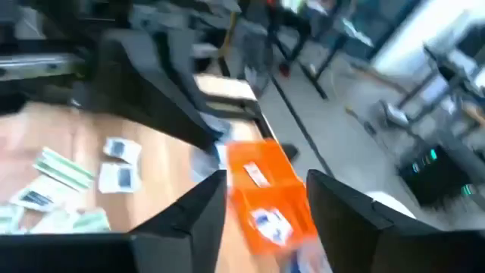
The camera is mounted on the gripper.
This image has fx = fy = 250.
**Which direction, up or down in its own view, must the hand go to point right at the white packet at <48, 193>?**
Down

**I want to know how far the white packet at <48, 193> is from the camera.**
About 35 centimeters

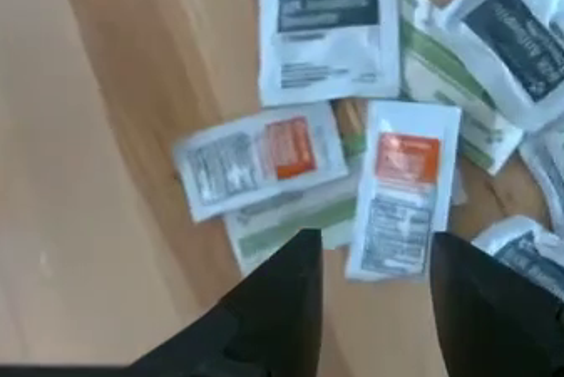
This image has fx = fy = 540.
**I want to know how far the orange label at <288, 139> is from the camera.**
About 19 centimeters

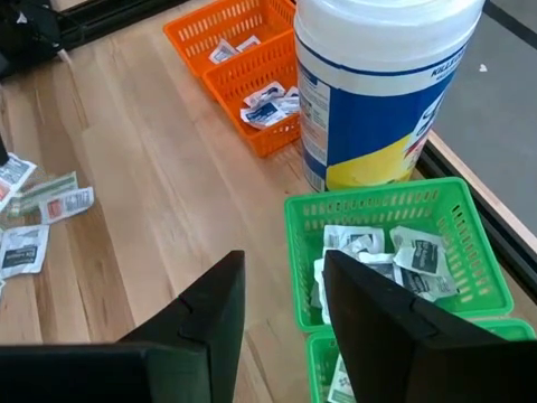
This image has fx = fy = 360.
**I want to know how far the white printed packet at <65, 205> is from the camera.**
About 41 centimeters

